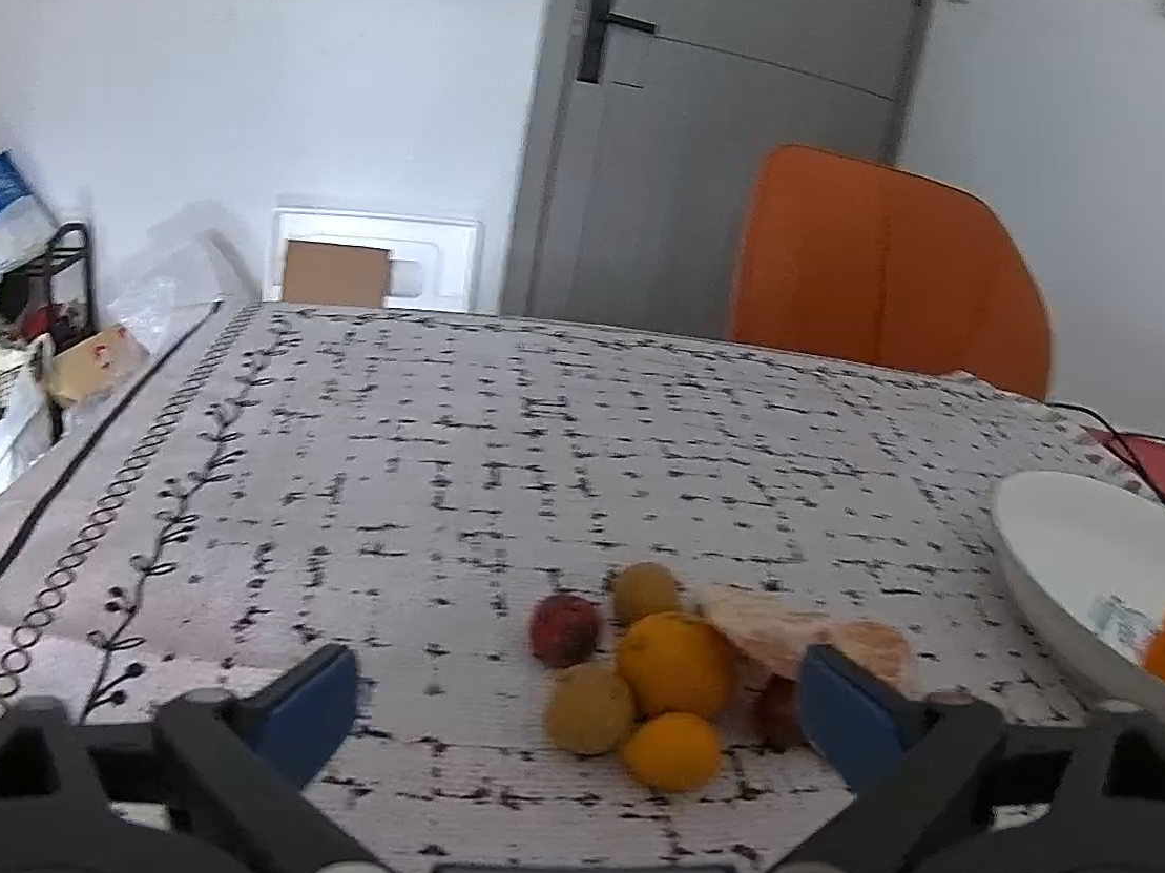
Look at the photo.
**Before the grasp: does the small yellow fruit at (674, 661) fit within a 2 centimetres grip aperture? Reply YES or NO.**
NO.

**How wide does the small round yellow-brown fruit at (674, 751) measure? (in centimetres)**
The small round yellow-brown fruit at (674, 751): about 2.8 centimetres.

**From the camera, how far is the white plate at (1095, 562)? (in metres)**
About 0.363 metres from the camera.

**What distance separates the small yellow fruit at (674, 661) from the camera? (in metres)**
The small yellow fruit at (674, 661) sits about 0.228 metres away.

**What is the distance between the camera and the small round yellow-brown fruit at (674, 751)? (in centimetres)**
Maybe 21.1 centimetres.

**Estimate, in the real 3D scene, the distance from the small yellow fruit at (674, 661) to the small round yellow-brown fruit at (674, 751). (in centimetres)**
Straight line: 2.8 centimetres.

